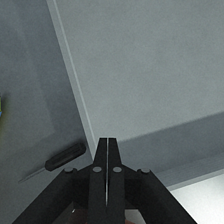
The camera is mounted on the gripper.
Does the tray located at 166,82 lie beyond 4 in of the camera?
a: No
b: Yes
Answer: b
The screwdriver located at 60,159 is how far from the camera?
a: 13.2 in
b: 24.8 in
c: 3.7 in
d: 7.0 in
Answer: d
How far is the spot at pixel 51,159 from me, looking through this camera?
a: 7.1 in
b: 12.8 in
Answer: a
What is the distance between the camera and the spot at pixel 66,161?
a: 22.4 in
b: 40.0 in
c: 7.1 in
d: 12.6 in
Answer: c
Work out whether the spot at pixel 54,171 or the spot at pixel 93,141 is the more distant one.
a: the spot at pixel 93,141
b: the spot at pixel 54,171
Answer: b
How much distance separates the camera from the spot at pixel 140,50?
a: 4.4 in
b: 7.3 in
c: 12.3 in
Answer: b
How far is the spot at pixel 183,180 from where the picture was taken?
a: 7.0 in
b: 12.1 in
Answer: a
